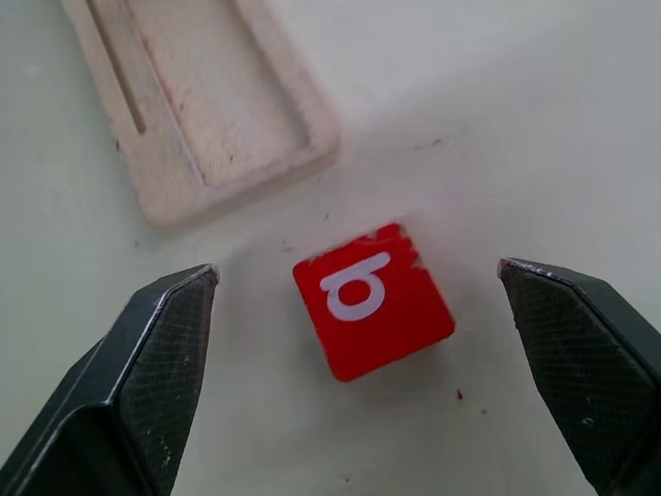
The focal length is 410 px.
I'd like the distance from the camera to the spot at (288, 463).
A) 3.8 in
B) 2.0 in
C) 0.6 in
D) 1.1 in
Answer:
A)
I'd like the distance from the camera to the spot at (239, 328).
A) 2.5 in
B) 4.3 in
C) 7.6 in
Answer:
B)
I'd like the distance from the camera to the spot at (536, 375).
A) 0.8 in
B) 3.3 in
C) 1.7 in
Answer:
B)
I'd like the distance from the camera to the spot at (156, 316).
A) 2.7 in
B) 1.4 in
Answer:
A)
